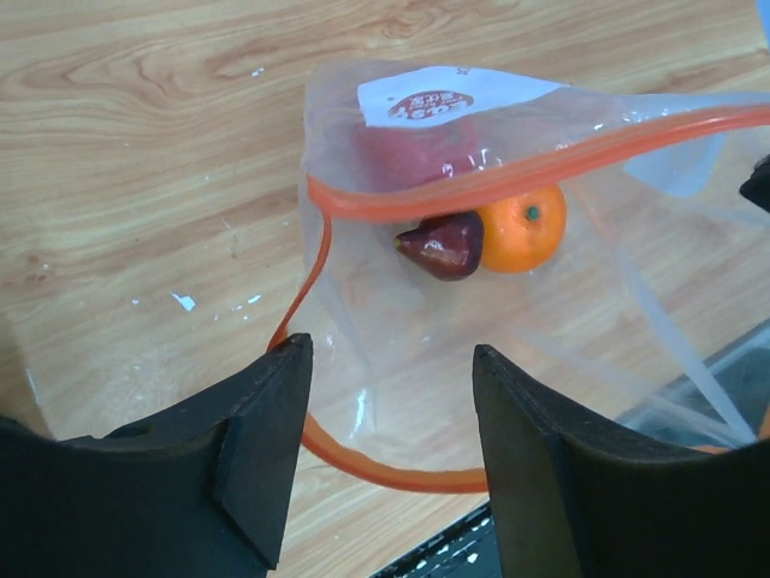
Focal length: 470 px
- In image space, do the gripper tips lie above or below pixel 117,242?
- In the picture, the gripper tips are below pixel 117,242.
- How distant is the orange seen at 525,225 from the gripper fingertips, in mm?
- Estimated at 200 millimeters.
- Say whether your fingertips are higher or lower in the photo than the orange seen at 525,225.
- In the photo, the fingertips appear lower than the orange seen at 525,225.
